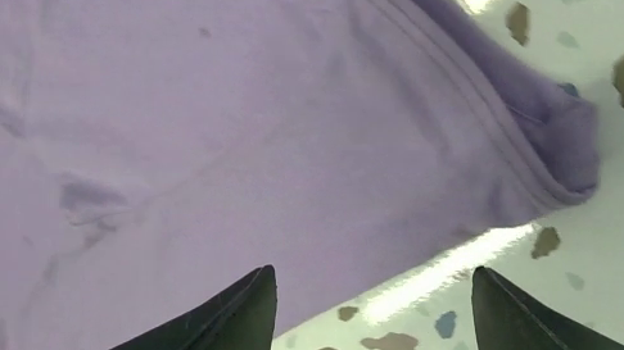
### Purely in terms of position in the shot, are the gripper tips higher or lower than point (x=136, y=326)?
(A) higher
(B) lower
(A)

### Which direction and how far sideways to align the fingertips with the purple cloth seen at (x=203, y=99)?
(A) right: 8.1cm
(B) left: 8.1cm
(B)

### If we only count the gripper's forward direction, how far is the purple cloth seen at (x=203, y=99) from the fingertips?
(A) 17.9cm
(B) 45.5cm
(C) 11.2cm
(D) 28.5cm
(C)

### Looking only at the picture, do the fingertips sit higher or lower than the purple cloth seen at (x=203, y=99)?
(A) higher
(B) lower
(B)

